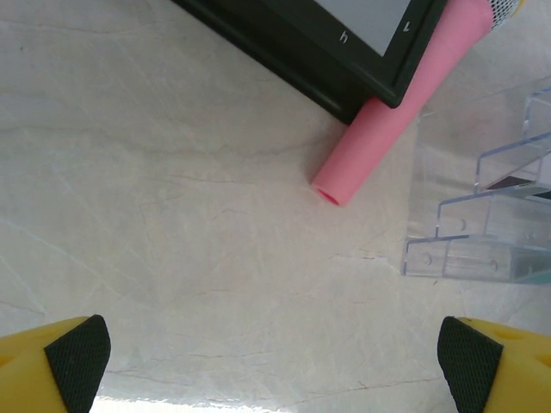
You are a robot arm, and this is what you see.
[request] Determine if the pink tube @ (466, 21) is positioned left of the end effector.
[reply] no
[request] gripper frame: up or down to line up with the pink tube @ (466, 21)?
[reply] up
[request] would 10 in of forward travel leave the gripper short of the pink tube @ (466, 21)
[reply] no
